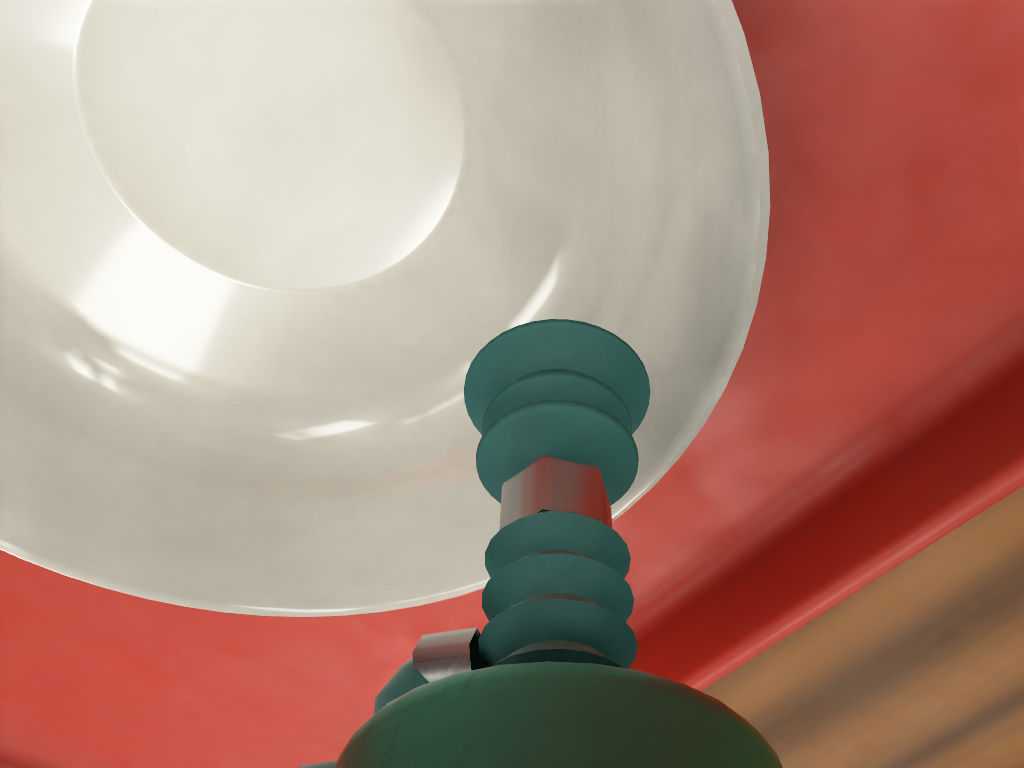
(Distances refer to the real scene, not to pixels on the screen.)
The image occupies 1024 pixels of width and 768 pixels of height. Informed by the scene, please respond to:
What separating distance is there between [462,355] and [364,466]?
0.03m

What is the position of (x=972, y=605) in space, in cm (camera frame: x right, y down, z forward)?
(13.5, 6.5, 27.1)

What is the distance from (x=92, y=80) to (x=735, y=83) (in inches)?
4.55

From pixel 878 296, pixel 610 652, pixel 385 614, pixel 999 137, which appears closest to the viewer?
pixel 610 652

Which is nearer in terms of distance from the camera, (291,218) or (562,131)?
(562,131)

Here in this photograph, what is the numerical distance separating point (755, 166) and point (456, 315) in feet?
0.27

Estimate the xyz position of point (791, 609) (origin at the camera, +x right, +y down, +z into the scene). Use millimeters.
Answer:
(67, 54, 223)

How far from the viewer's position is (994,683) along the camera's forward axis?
0.970 feet

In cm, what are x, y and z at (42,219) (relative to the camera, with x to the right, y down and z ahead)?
(-8.9, -3.1, 17.6)

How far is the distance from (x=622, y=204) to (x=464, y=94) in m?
0.03

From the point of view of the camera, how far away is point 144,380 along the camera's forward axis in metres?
0.19

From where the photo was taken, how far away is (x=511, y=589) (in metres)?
0.09

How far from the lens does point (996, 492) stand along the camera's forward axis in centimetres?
19.3

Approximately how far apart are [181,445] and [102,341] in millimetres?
26

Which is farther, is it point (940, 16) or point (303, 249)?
point (303, 249)

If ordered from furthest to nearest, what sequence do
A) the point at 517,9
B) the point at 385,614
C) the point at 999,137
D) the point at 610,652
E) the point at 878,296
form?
the point at 385,614, the point at 878,296, the point at 999,137, the point at 517,9, the point at 610,652

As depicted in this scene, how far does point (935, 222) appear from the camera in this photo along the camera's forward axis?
18.4cm

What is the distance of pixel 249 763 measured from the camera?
330mm

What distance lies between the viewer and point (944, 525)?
200 millimetres

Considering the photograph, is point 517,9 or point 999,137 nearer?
point 517,9

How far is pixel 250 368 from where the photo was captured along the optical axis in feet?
0.64

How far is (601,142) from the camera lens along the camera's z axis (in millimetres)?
157
